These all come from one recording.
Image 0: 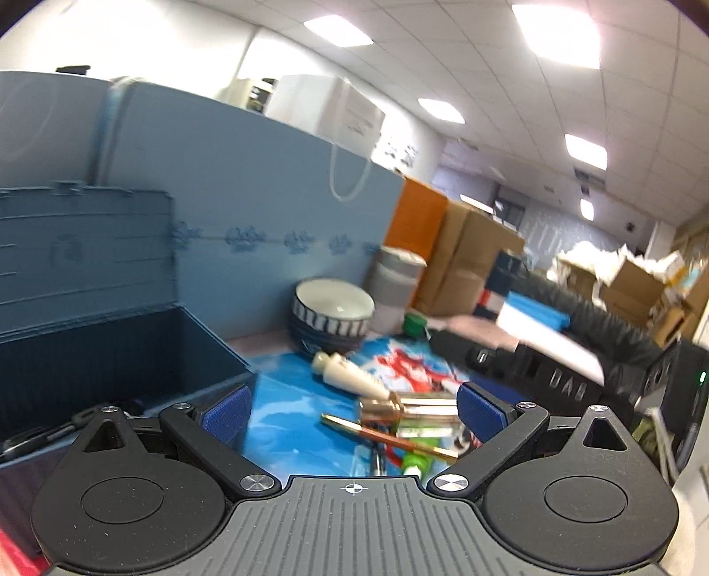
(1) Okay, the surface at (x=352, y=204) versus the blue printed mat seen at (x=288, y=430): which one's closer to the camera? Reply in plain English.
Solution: The blue printed mat seen at (x=288, y=430), I think.
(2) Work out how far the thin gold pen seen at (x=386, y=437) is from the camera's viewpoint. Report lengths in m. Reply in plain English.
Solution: It's roughly 0.304m from the lens.
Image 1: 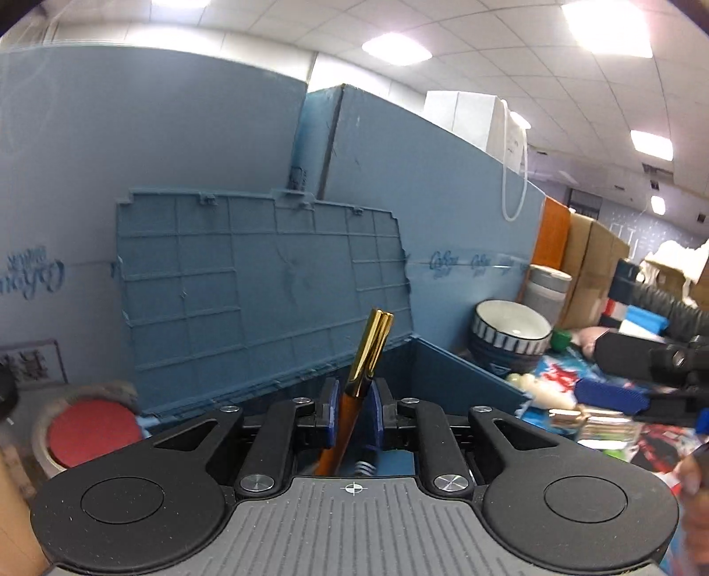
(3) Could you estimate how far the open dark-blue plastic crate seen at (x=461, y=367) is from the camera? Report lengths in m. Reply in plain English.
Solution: About 0.238m.
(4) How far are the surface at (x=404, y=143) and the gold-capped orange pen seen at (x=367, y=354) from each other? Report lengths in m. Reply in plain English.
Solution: Estimated: 0.205m.
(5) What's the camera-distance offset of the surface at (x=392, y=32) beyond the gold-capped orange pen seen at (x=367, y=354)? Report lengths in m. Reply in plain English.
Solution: by 2.323m
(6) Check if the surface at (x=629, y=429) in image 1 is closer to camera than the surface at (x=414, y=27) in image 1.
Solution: Yes.
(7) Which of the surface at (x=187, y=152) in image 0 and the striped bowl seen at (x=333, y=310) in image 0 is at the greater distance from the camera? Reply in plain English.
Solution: The striped bowl seen at (x=333, y=310) in image 0 is further.
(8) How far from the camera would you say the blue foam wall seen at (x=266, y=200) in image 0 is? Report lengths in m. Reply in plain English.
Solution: 0.351m from the camera.
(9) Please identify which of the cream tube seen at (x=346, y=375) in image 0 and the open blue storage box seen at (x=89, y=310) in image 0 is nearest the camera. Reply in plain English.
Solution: The open blue storage box is closest.
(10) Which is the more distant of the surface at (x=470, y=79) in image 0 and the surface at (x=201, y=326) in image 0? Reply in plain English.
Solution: It would be the surface at (x=470, y=79) in image 0.
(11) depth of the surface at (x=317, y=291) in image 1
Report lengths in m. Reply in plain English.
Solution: Around 0.195m.
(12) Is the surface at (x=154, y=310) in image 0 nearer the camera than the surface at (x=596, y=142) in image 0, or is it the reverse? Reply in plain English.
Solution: The surface at (x=154, y=310) in image 0, by the look of it.
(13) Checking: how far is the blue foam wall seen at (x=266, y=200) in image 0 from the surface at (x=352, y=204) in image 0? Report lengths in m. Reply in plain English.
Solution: 0.156m or so.
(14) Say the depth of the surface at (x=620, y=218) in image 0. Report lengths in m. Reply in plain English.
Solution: That's 4.236m.
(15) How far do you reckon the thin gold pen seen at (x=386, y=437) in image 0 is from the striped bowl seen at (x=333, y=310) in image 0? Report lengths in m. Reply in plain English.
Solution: Around 0.176m, point to point.
